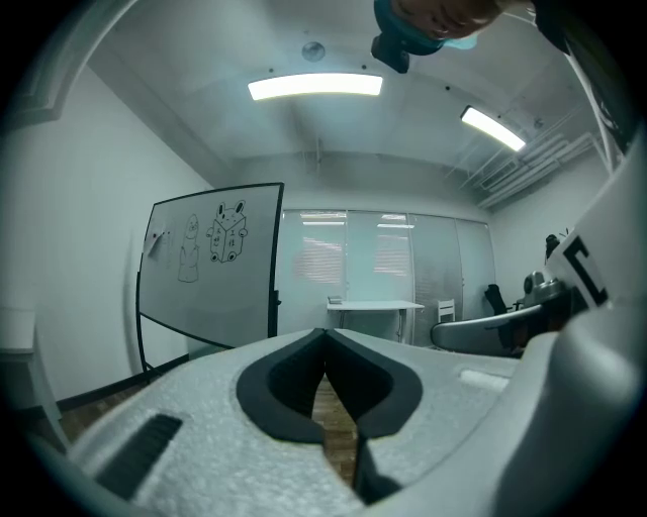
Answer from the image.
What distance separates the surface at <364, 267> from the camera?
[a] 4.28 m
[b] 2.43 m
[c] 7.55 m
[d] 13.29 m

[b] 2.43 m

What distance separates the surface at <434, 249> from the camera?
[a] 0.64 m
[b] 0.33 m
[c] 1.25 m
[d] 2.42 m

[d] 2.42 m

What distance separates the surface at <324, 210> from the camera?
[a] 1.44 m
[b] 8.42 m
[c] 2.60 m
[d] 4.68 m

[c] 2.60 m

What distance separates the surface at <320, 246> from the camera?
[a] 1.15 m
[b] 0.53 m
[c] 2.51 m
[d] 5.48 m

[c] 2.51 m

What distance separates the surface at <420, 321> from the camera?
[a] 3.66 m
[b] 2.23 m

[b] 2.23 m

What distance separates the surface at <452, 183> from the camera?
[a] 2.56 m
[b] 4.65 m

[a] 2.56 m

